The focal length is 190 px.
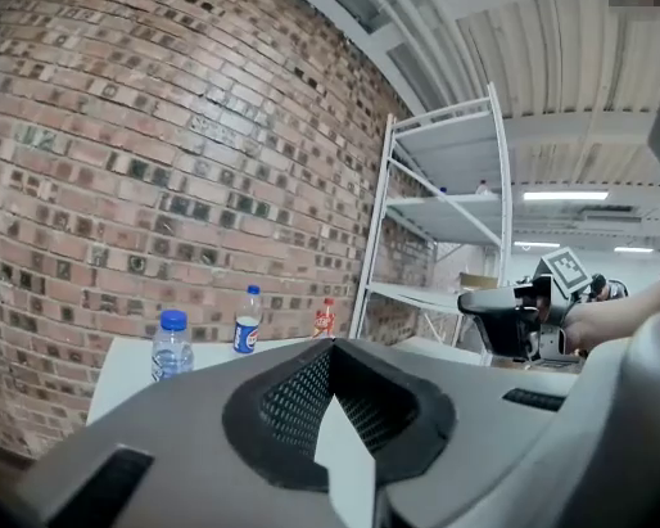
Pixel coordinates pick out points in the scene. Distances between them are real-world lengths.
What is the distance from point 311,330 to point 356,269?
365mm

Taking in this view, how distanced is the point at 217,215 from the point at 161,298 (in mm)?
294

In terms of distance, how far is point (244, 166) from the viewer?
544 millimetres

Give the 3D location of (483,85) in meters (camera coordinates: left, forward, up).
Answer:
(-1.483, 1.066, 1.645)

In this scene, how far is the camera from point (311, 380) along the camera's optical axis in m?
0.09

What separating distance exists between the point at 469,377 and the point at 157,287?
2.151ft

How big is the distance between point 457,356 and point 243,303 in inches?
54.32

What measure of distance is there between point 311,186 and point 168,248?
0.54 m

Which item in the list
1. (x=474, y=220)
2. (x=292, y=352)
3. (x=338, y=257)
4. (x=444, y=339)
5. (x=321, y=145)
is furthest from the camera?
(x=444, y=339)

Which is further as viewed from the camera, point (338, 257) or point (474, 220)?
point (338, 257)

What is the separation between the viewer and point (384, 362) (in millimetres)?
80

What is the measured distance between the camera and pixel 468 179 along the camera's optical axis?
1.17 m

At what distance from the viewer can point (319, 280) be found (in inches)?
32.47

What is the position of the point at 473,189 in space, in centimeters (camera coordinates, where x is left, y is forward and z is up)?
(-117.2, 128.3, 57.5)

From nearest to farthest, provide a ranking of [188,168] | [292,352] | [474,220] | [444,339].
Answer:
[292,352] < [188,168] < [474,220] < [444,339]

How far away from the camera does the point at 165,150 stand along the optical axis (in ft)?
1.26

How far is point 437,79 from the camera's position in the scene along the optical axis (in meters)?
0.92

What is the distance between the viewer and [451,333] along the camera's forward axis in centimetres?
276.9

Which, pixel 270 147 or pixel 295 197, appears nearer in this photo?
pixel 270 147

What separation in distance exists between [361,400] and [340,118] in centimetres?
100.4

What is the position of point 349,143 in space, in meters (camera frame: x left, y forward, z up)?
(-0.095, 0.817, 0.577)

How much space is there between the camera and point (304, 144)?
669 mm

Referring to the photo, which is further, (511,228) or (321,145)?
(321,145)
